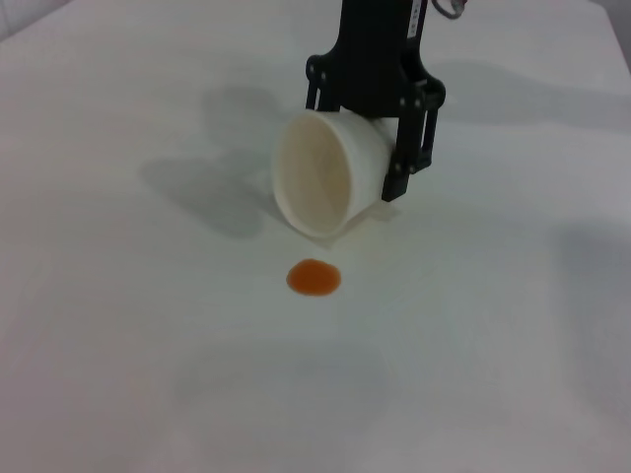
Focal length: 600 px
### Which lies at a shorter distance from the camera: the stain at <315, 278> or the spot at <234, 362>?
The spot at <234, 362>.

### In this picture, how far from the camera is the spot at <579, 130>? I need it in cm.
Approximately 52.0 cm.

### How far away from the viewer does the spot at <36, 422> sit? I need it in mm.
About 268 mm from the camera.

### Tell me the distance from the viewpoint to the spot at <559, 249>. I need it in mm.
Depth: 393 mm.

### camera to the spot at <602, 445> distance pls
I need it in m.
It's 0.283 m away.

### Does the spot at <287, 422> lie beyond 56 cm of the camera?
no

